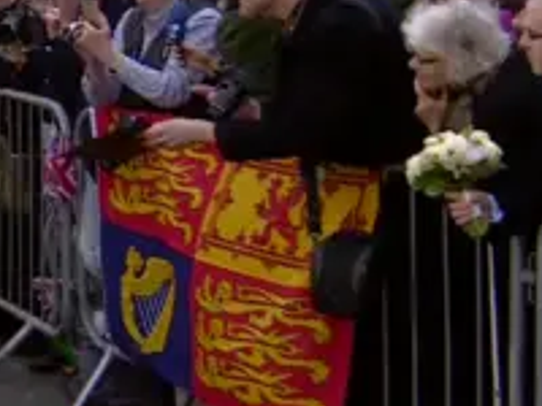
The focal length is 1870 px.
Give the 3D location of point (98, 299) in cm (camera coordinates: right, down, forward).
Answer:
(-69, 39, 749)

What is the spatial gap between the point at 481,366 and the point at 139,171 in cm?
183

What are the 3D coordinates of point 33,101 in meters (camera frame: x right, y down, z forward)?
(-1.01, -0.43, 7.90)

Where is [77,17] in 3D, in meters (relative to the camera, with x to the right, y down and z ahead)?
(-0.84, -0.81, 8.11)

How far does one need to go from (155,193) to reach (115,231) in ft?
1.28

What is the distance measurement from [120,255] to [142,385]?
1.82 feet

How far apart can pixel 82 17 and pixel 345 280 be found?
2151 mm

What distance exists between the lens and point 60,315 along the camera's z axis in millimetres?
7827

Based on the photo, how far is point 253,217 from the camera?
622cm

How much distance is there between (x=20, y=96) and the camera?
802 centimetres

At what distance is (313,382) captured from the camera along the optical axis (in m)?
6.05

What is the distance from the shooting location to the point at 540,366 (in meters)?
5.32

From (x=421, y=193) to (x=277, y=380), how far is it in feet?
2.96

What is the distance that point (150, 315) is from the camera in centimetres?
693

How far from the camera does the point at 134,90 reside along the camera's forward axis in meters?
7.08

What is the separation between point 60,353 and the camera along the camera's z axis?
803 centimetres

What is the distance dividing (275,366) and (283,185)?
1.96 ft

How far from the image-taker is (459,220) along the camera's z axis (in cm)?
526
